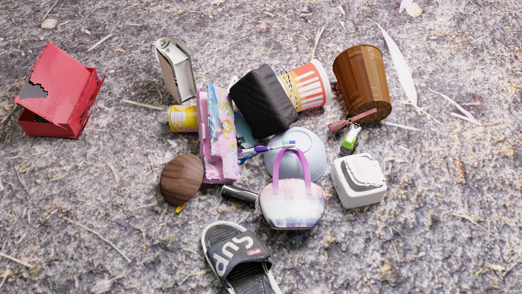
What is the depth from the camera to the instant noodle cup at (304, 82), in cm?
95.8
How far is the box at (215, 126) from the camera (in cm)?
84.9
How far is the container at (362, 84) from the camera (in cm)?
96.1
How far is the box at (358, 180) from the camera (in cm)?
81.2
